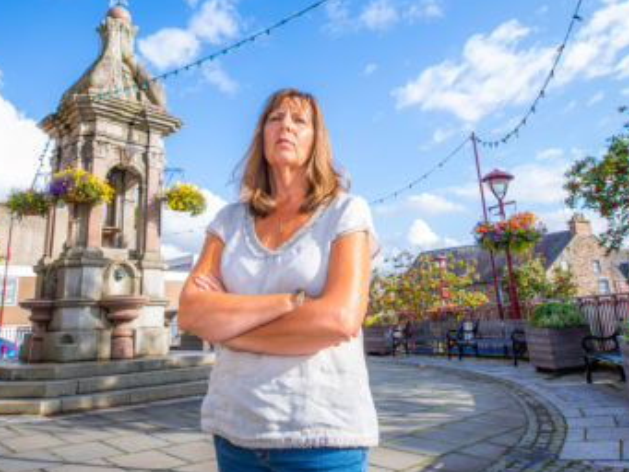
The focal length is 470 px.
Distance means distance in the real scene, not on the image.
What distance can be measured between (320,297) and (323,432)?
12.2 inches

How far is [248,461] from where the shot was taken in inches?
46.6

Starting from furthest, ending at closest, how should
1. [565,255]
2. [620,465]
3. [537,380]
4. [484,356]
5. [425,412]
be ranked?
[565,255]
[484,356]
[537,380]
[425,412]
[620,465]

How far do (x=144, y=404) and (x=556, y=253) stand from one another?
2952cm

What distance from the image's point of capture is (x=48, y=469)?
161 inches

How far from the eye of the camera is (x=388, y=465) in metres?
4.08

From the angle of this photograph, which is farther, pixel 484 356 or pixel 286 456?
pixel 484 356

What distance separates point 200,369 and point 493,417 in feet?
16.1

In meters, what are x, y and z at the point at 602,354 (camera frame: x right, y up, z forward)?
(4.55, -1.86, 7.63)

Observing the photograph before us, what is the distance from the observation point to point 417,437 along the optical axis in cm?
492

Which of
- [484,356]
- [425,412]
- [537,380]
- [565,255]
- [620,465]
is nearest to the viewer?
[620,465]

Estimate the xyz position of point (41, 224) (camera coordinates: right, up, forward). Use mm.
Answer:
(-16806, 794, 28593)

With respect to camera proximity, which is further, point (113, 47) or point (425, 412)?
point (113, 47)

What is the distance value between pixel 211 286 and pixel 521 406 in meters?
6.02

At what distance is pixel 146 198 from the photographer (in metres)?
9.29

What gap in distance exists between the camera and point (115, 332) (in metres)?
8.12

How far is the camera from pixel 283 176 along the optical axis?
1.48 metres

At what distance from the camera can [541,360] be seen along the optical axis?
852 cm

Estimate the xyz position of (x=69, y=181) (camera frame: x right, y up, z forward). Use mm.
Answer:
(-4121, 925, 7760)

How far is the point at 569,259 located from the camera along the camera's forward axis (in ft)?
101

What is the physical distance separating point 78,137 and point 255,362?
29.8 ft

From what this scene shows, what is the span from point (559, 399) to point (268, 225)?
6.37 m

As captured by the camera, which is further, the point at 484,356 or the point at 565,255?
the point at 565,255
